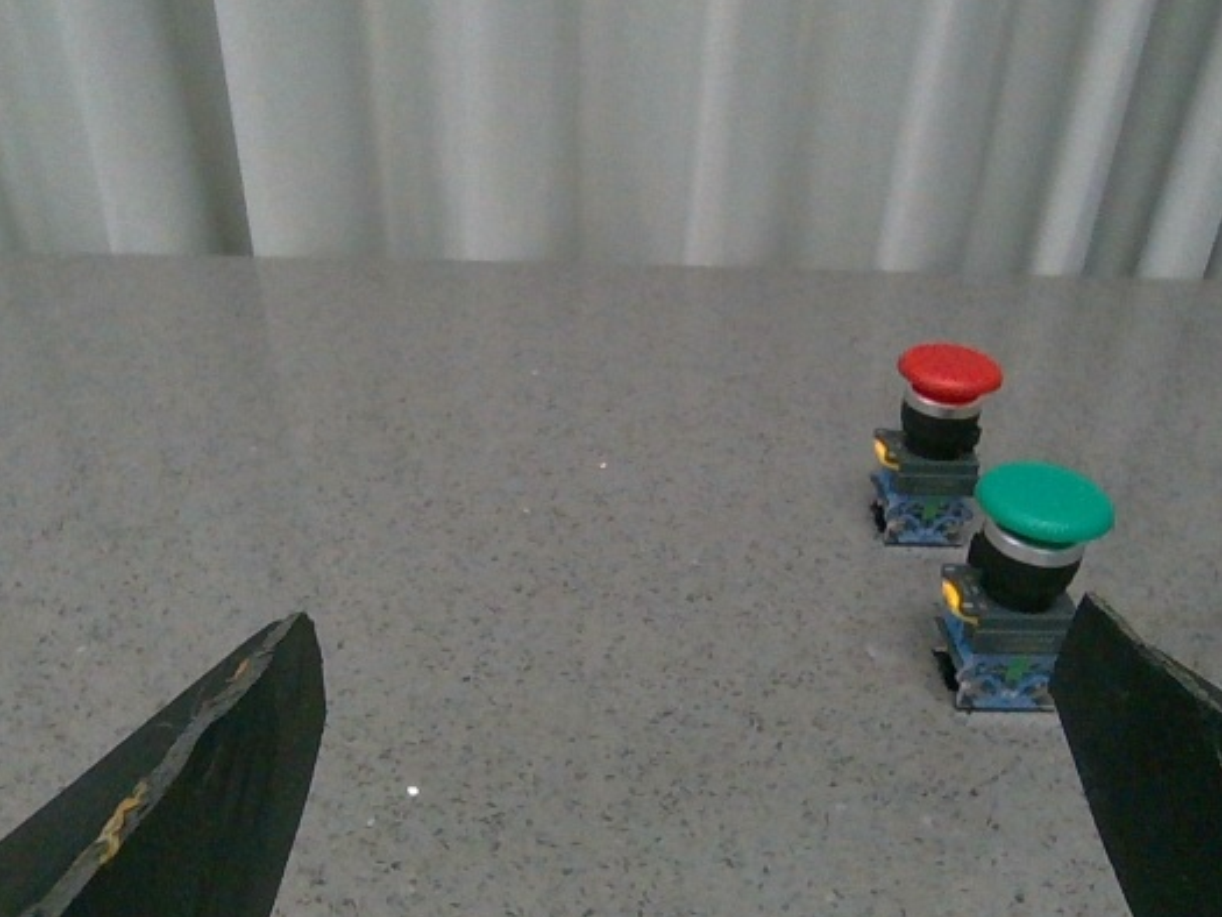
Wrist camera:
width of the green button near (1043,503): 3.6 cm
